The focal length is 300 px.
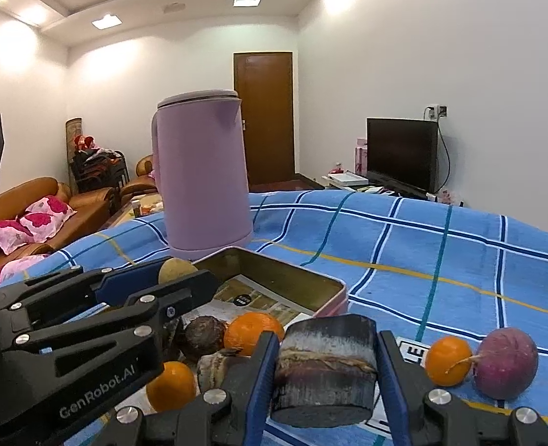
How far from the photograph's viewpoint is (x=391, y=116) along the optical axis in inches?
82.54

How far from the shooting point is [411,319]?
0.800ft

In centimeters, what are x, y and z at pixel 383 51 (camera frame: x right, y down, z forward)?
(81.2, -142.9, 203.8)

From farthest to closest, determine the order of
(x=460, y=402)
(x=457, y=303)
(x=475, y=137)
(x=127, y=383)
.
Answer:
(x=475, y=137), (x=457, y=303), (x=127, y=383), (x=460, y=402)

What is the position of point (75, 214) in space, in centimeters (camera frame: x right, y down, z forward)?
(-201.1, -15.3, 253.6)

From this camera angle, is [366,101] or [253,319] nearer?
[253,319]

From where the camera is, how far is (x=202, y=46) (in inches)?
148.72

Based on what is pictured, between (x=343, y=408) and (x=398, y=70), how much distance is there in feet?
7.777

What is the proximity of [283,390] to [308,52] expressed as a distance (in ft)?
13.979

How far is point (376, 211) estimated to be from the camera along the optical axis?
0.402 meters

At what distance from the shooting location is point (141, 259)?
1.394 ft

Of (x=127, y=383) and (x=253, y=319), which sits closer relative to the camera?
(x=127, y=383)

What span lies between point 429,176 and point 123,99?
4.093 m

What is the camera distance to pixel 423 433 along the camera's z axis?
55mm

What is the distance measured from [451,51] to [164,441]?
2018 millimetres

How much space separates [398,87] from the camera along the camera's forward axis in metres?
1.940

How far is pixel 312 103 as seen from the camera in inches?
145.43
